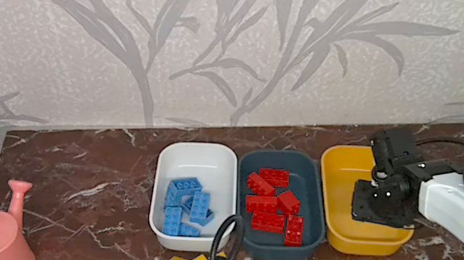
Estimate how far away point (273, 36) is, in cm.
108.8
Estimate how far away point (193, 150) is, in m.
1.109
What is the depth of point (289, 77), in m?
1.169
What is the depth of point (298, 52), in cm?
112.4
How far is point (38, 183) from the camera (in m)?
1.140
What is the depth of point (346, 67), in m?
1.147
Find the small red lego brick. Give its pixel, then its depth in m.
(288, 202), 1.061 m
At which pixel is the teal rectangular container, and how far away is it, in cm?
(305, 171), 109.1 cm
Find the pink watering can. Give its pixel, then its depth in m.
(4, 259), 0.891 m
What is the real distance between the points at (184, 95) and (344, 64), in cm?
36.3
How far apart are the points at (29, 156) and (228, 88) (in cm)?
47.4
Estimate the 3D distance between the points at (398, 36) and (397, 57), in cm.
5.3
